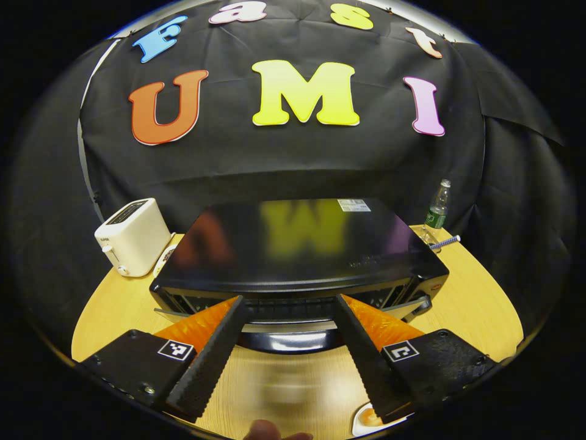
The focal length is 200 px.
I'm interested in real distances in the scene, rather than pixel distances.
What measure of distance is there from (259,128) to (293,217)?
413 millimetres

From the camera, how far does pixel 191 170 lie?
559 mm

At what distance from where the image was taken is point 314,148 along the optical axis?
22.41 inches

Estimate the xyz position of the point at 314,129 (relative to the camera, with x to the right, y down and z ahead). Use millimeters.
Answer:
(66, -318, 543)

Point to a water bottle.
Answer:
(437, 208)

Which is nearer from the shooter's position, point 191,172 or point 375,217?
point 375,217

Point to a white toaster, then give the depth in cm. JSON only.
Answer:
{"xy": [133, 237], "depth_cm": 35.6}

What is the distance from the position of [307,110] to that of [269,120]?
12.2 cm

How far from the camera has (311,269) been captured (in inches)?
7.17

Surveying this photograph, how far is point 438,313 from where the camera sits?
275 millimetres

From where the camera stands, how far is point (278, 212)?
0.967 feet

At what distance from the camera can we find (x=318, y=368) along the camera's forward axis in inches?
8.58

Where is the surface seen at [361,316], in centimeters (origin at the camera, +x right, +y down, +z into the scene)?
(4.6, 7.3, 11.0)

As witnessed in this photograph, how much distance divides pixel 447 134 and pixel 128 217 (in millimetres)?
1129

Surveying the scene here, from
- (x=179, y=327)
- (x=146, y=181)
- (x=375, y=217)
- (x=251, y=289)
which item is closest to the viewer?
(x=179, y=327)

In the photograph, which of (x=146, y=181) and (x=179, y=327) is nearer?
(x=179, y=327)

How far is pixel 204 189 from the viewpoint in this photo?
0.59 m

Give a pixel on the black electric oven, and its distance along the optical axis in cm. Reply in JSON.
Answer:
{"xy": [296, 244], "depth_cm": 22.0}

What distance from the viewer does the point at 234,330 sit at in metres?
0.11

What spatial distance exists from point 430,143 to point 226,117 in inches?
28.89
